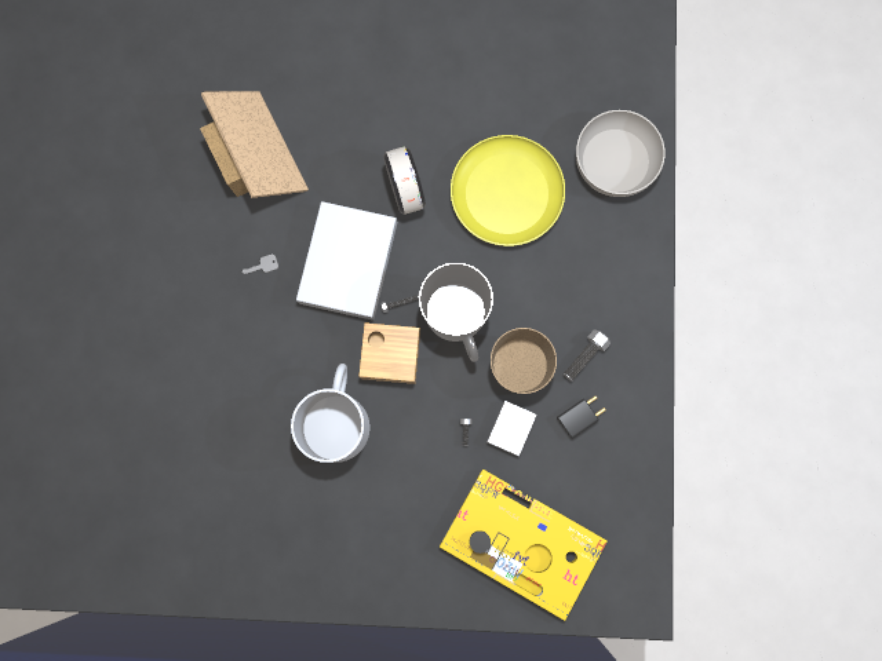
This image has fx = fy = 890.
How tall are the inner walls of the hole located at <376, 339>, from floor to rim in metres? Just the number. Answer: 0.021
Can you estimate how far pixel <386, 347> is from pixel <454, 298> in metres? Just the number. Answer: 0.117
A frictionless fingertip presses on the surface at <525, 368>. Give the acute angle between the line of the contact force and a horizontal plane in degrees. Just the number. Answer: 90
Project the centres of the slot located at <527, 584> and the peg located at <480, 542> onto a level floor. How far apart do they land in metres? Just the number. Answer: 0.080
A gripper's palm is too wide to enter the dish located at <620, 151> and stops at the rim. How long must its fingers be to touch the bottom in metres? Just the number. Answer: 0.036
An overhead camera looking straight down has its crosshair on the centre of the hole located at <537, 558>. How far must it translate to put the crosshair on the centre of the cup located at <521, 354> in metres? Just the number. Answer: 0.248
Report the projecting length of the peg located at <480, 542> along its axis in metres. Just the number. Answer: 0.013
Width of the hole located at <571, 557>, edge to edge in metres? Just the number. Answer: 0.015
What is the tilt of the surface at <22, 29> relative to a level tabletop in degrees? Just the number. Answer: 0
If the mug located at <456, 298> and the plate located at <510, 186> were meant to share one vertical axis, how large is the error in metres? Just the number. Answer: 0.177
